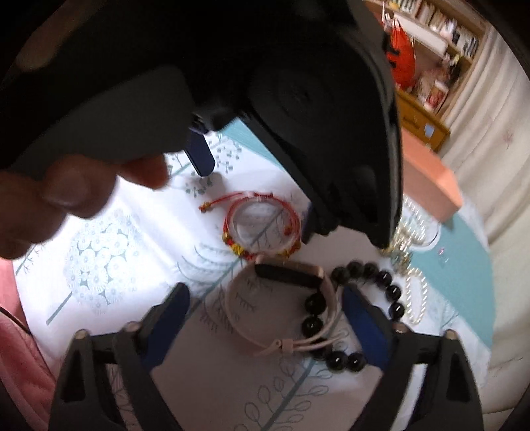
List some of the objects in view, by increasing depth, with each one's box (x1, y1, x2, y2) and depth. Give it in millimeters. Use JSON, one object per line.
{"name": "black bead bracelet", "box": [301, 267, 367, 373], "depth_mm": 111}
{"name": "black bead bracelet", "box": [330, 261, 405, 322], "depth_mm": 151}
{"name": "red string bracelet", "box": [199, 191, 301, 261], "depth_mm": 168}

